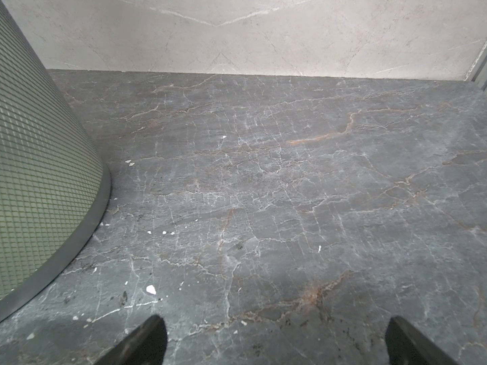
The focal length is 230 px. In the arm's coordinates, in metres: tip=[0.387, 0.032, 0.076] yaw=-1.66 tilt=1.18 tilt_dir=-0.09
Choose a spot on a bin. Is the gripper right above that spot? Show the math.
Bin: at (21, 168)
Going straight down, the gripper lands at: (275, 354)
Error right in the picture ≈ -0.166 m
Error up in the picture ≈ 0.089 m
Picture right, in the arm's axes = (cos(yaw), sin(yaw)) = (cos(-1.66), sin(-1.66)) = (-0.089, -0.996)
Picture up, in the arm's axes = (-sin(yaw), cos(yaw)) = (0.996, -0.089)
Move = error right × picture right + error up × picture up = -0.166 × (-0.089, -0.996) + 0.089 × (0.996, -0.089) = (0.103, 0.157) m
Goal = tip + move = (0.387, 0.032) + (0.103, 0.157) = (0.490, 0.189) m
Length of the move = √(0.103² + 0.157²) = 0.188 m
Lined up (within 0.02 m)? 0.188 ≥ 0.02, so no
